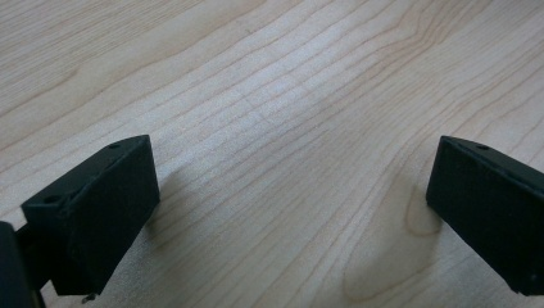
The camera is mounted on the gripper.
Could you estimate how far the spot at pixel column 398, row 116 is from the camera?
(a) 419 mm
(b) 170 mm
(c) 267 mm
(d) 109 mm
=> d
I'd like the distance from the camera to the spot at pixel column 384, row 119.
(a) 217 mm
(b) 108 mm
=> b
Estimate the camera's range to the spot at pixel column 261, row 18.
(a) 268 mm
(b) 60 mm
(c) 126 mm
(d) 28 mm
=> c
Tell me how far into the scene the spot at pixel column 527, row 240 sits, measured from the camera.
(a) 110 mm
(b) 57 mm
(c) 210 mm
(d) 30 mm
=> b
Along the viewing direction, how far away is the spot at pixel column 371, row 239?
(a) 190 mm
(b) 91 mm
(c) 132 mm
=> b
